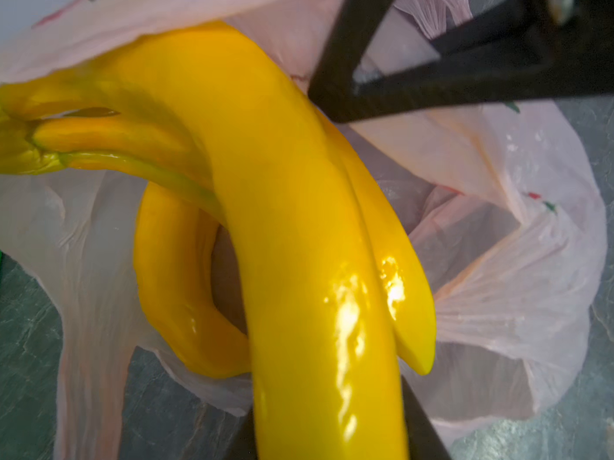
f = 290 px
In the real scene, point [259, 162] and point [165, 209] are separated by 0.11 metres, point to point.
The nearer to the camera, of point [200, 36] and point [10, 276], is point [200, 36].
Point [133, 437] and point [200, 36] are 0.27 metres apart.
